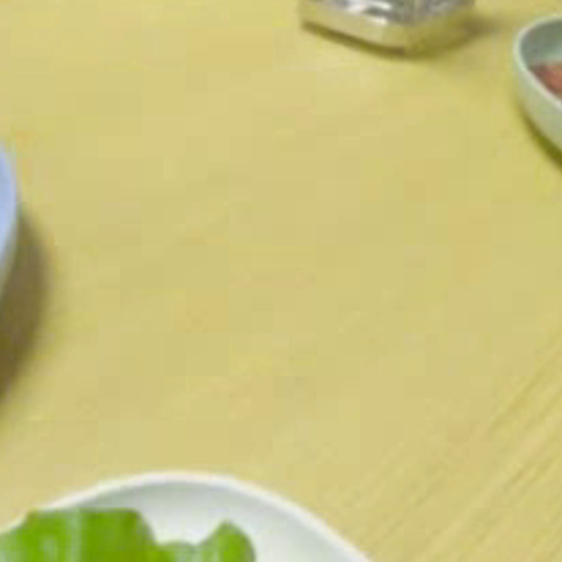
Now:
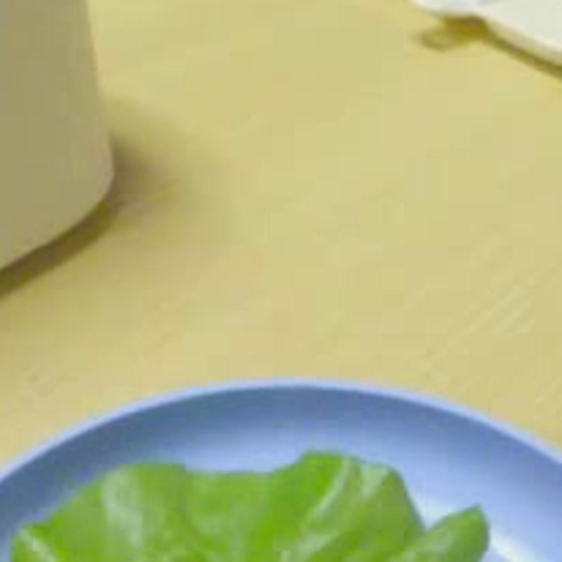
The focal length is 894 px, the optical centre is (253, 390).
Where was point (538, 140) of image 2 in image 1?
[117, 30]
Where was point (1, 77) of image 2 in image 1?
out of view
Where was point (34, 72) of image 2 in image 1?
out of view
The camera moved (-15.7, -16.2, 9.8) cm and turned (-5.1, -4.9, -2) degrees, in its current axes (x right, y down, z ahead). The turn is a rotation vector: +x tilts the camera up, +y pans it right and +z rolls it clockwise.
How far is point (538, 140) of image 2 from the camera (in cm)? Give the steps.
In image 1: (117, 30)
Lens distortion: too large to triangulate
Depth by eye ≈ 34.3 cm
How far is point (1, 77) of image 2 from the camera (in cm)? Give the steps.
In image 1: out of view, so can't triangulate
Depth by eye ≈ 21.9 cm
